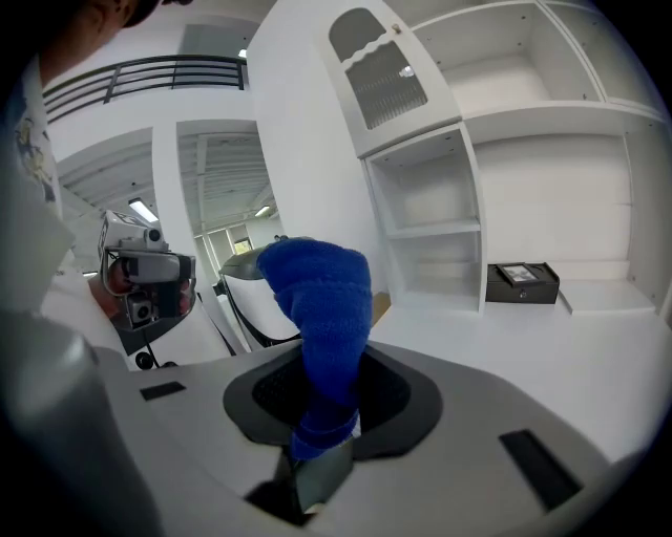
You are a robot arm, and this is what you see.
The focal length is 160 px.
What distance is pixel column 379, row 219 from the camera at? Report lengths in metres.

Somewhere near 0.461 metres.

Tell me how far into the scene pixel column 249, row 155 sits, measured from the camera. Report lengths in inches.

It's about 79.9 inches away.

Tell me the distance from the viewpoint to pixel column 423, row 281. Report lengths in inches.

Pixel column 423, row 281 sits about 23.6 inches away.

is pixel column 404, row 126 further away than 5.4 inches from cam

yes

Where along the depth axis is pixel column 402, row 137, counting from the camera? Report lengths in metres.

It's 0.316 metres away.

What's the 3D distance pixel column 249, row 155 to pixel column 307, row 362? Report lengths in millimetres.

It comes to 2956 millimetres.

